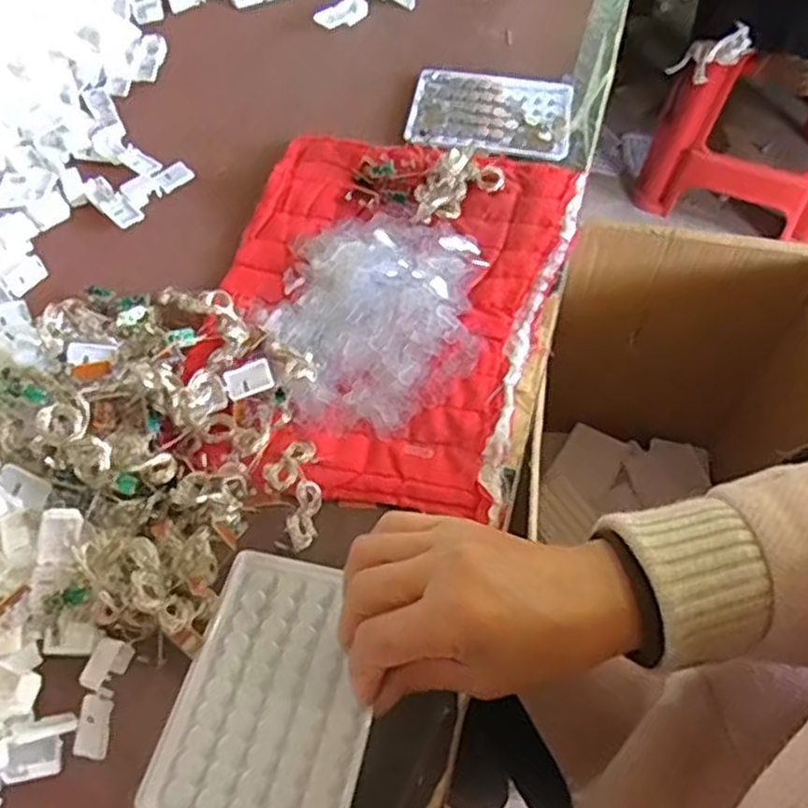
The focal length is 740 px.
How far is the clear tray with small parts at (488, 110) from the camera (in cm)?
61.5
